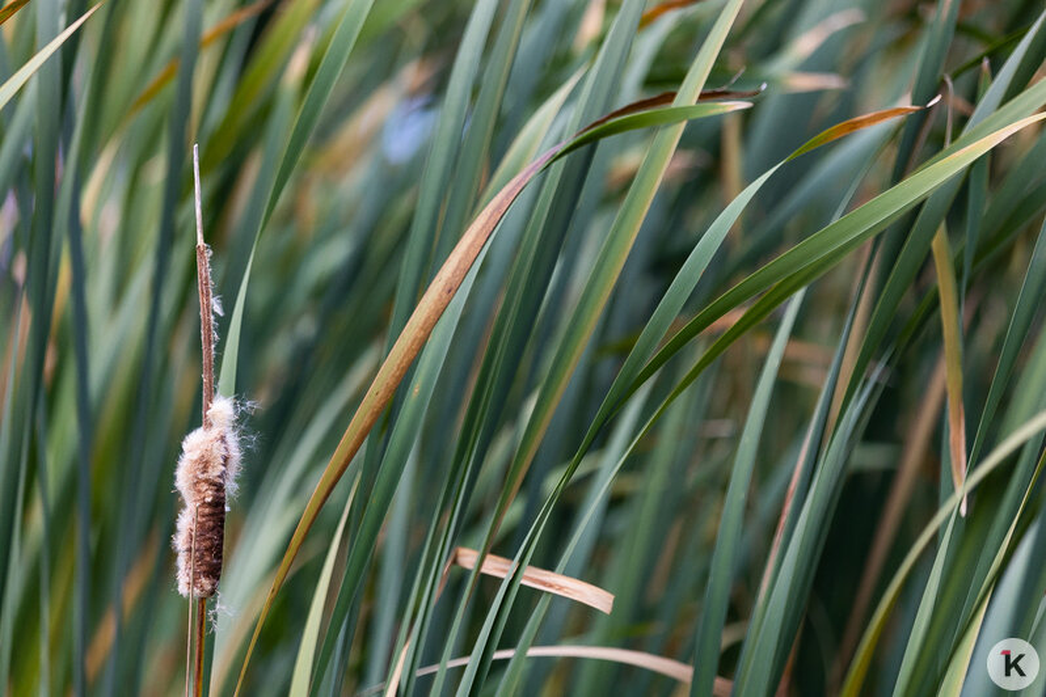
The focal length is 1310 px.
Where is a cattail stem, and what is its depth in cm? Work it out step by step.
Position in the image: (203, 296)
Endpoints: (195, 144), (209, 425)
Span in the image = √((209 − 195)² + (425 − 144)²) = 281 px
Actual span ≈ 17.7 cm
Distance = focal length × actual span ÷ span in the image = 1310 × 17.7 ÷ 281 = 82.5 cm
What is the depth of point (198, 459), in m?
0.857
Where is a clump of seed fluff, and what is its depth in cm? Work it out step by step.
Position in the image: (206, 497)
Endpoints: (195, 596), (219, 397)
Span in the image = √((219 − 195)² + (596 − 397)²) = 200 px
Actual span ≈ 13.1 cm
Distance = focal length × actual span ÷ span in the image = 1310 × 13.1 ÷ 200 = 85.8 cm
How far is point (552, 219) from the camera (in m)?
0.950
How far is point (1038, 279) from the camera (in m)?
0.906
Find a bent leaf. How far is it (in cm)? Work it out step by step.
Position in the image: (435, 312)
Endpoints: (236, 689), (713, 102)
Span in the image = √((713 − 236)² + (689 − 102)²) = 756 px
Actual span ≈ 49.6 cm
Distance = focal length × actual span ÷ span in the image = 1310 × 49.6 ÷ 756 = 85.9 cm
